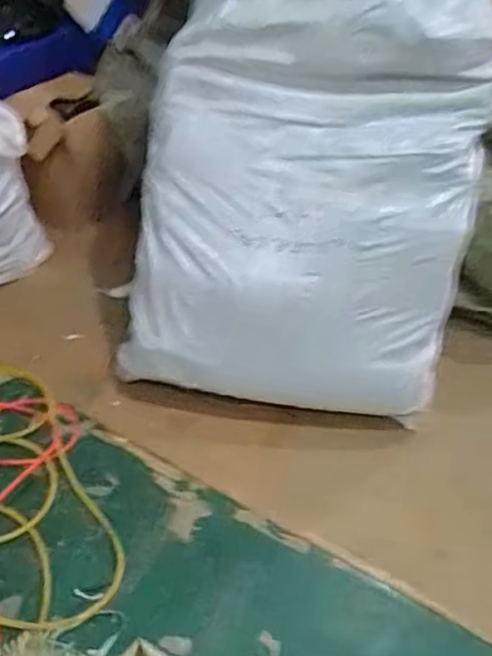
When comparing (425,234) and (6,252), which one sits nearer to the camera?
(425,234)

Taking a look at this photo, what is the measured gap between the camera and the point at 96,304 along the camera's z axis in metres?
1.738

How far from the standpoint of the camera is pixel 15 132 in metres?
1.636

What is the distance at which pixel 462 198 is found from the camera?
1.428 m

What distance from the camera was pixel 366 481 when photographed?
56.60 inches

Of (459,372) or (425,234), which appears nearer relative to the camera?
(425,234)

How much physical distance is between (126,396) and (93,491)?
25.8 cm

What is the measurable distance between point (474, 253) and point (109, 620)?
1.282 m

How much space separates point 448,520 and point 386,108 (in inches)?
33.28

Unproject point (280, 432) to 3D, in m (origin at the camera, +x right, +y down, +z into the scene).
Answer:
(0.073, 0.229, 1.473)

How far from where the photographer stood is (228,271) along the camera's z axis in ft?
4.660

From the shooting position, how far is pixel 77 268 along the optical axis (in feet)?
6.046

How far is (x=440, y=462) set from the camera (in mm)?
1491

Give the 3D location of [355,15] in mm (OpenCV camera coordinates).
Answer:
(208, -604, 1327)

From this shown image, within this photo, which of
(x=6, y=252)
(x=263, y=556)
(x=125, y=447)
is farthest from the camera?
(x=6, y=252)

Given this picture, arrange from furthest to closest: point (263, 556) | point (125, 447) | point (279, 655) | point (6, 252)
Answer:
point (6, 252) → point (125, 447) → point (263, 556) → point (279, 655)

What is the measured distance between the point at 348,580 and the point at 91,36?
66.98 inches

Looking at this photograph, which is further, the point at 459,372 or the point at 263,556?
the point at 459,372

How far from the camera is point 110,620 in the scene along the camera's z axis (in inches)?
43.79

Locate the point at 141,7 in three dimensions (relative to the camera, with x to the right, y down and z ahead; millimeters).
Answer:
(-319, -976, 2021)

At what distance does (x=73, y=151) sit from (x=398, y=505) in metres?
1.256

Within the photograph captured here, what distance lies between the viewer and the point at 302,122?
1.375m

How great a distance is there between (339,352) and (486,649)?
0.610 m
